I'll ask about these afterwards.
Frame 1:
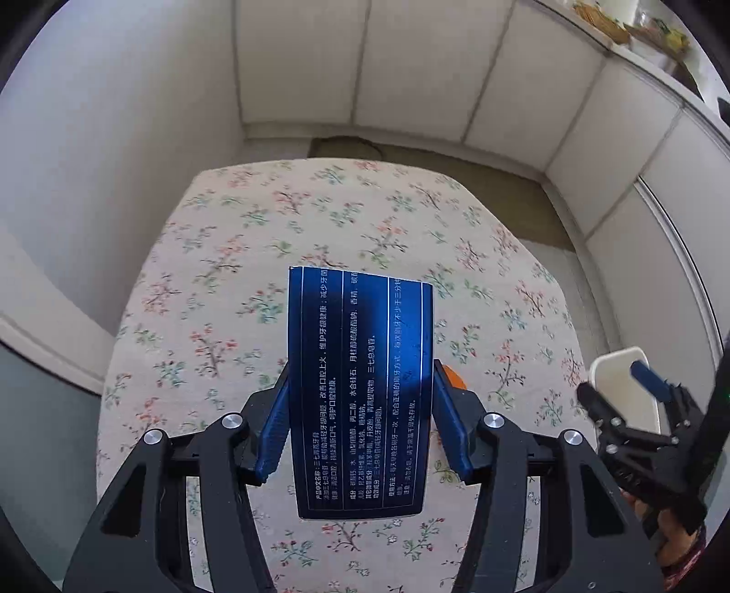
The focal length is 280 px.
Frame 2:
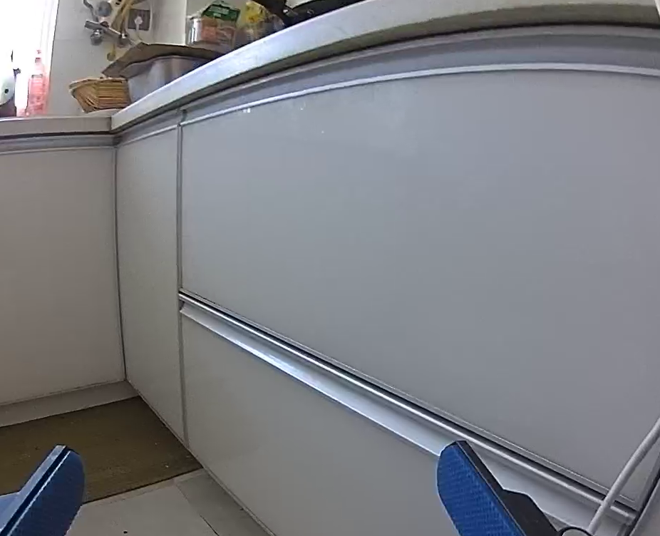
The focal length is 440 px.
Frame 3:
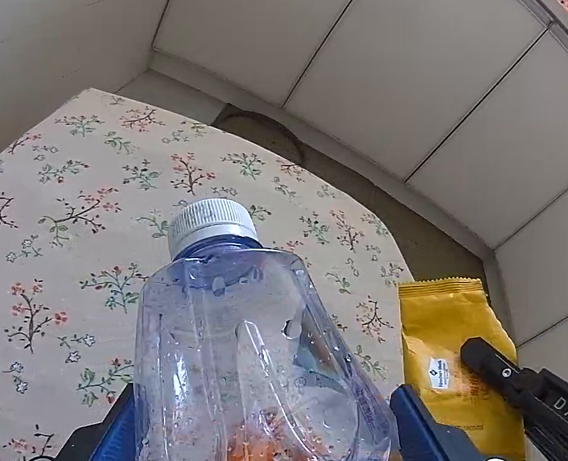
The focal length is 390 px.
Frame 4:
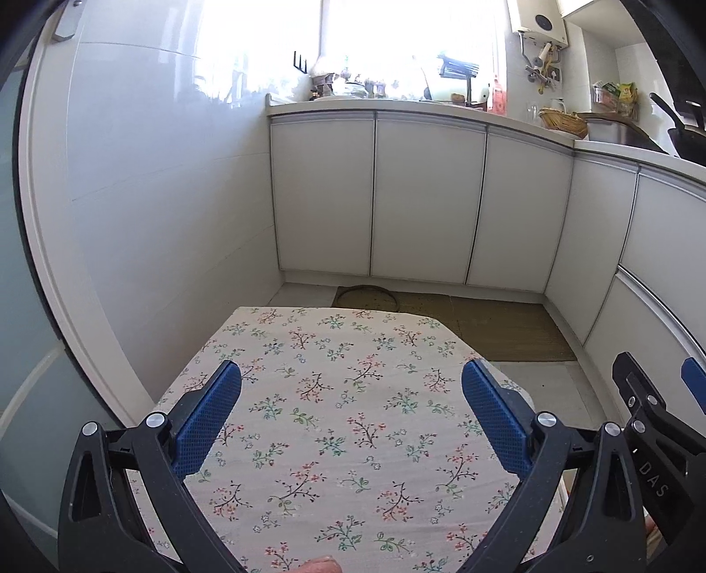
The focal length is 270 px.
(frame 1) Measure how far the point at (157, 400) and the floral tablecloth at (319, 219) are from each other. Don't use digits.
Twenty-nine centimetres
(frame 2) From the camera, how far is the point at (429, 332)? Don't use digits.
Thirty-seven centimetres
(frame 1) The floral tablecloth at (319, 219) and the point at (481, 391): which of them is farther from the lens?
The floral tablecloth at (319, 219)
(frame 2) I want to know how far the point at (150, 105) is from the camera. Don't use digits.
Seventy-three centimetres
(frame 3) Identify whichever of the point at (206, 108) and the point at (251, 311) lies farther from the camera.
The point at (206, 108)
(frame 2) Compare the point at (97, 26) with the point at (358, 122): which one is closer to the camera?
The point at (358, 122)
